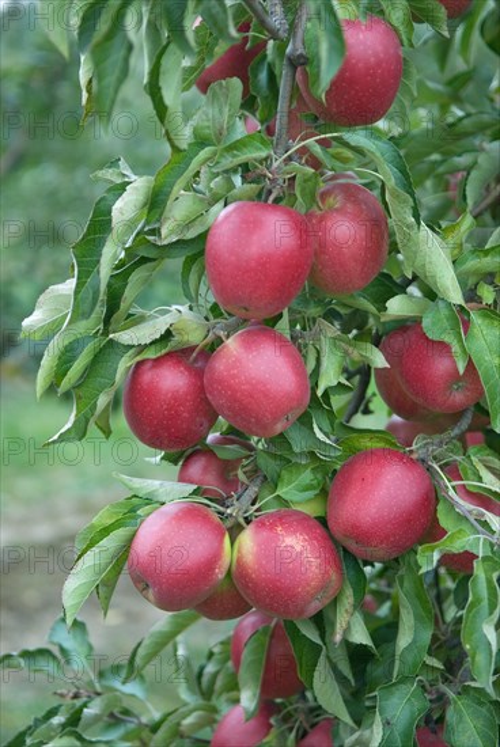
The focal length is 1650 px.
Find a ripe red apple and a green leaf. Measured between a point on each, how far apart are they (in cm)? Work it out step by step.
Ripe red apple: at (257, 258), depth ≈ 107.0 cm
Green leaf: at (412, 620), depth ≈ 114.0 cm
Offset across the image ≈ 26.7 cm
Depth offset = 114.0 - 107.0 = 7.0 cm
Total distance = sqrt(offset across the image^2 + depth offset^2) = sqrt(26.7^2 + 7.0^2) = 27.6 cm
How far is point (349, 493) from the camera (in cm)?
112.5
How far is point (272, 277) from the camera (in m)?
1.069
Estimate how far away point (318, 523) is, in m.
1.138
